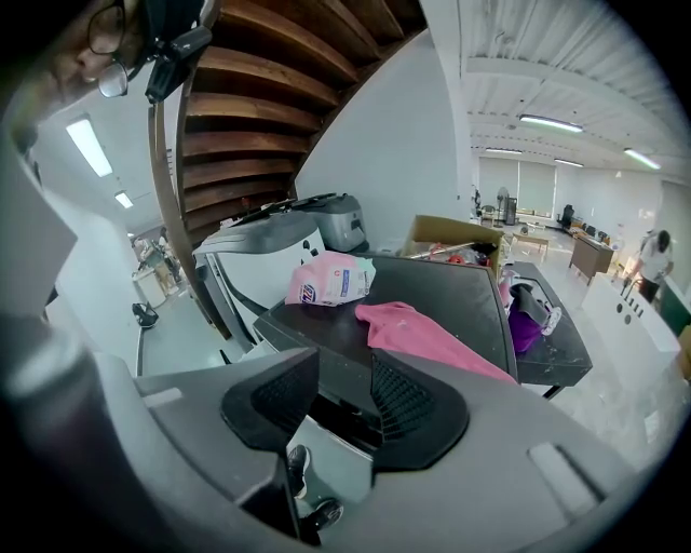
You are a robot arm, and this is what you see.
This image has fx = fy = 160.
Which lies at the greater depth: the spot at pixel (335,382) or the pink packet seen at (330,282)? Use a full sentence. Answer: Of the spot at pixel (335,382) and the pink packet seen at (330,282), the camera is farther from the pink packet seen at (330,282).
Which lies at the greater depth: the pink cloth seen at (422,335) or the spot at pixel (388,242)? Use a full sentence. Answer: Of the pink cloth seen at (422,335) and the spot at pixel (388,242), the camera is farther from the spot at pixel (388,242).
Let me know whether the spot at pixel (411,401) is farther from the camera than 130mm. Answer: no
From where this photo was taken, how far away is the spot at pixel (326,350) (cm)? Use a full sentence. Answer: In camera coordinates, the spot at pixel (326,350) has a depth of 31.1cm.
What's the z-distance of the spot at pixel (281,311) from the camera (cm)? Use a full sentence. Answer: Looking through the camera, the spot at pixel (281,311) is about 43.8cm away.
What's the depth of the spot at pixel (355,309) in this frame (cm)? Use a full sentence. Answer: Relative to the camera, the spot at pixel (355,309) sits at a depth of 41.6cm.
